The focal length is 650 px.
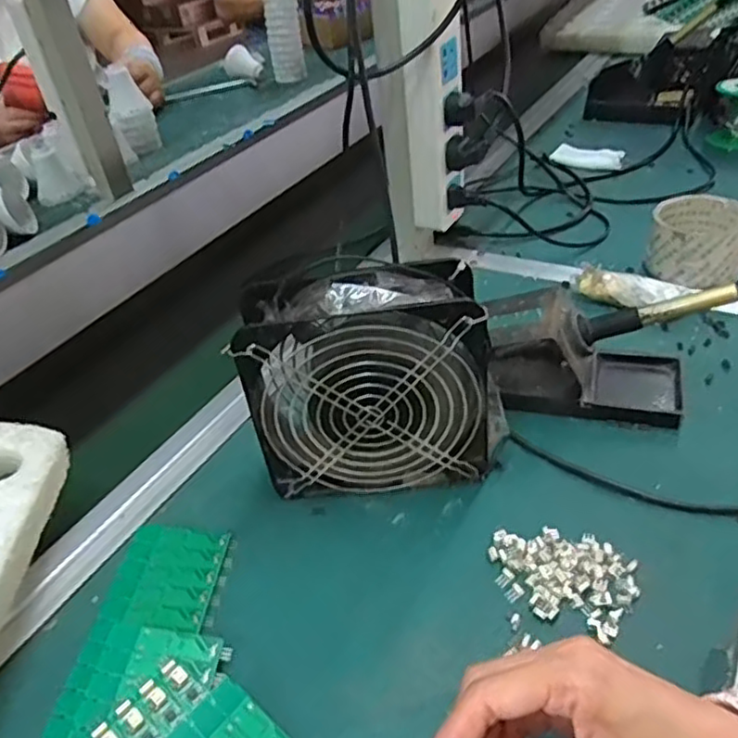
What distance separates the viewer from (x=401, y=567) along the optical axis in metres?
0.411

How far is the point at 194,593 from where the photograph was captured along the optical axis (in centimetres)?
40.6

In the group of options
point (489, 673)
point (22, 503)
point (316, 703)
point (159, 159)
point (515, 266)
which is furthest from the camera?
point (159, 159)

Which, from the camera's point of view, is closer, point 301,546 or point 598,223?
point 301,546

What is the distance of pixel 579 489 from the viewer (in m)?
0.436

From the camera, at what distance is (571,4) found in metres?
1.461

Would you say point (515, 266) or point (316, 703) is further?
point (515, 266)

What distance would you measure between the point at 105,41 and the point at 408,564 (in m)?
1.494

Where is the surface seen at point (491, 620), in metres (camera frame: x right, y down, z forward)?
(0.070, 0.144, 0.374)

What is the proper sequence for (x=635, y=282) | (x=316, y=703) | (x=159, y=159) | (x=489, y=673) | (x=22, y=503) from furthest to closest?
(x=159, y=159) → (x=635, y=282) → (x=22, y=503) → (x=316, y=703) → (x=489, y=673)

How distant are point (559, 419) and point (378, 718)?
0.250m

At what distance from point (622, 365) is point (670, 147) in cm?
50.9

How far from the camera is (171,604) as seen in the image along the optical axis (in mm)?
398

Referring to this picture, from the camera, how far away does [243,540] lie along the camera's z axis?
1.441ft

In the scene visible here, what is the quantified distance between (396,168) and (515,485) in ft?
1.169

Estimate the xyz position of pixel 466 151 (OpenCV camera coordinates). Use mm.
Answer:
(93, -207, 623)

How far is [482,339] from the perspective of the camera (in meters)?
0.388

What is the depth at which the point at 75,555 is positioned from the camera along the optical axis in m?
0.452

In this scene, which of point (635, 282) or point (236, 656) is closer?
point (236, 656)

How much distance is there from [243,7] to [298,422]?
72.17 inches

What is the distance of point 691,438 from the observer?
46.4 centimetres

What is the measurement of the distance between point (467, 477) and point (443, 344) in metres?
0.117

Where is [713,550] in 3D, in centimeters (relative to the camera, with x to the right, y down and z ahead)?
(20.8, 10.9, 39.4)
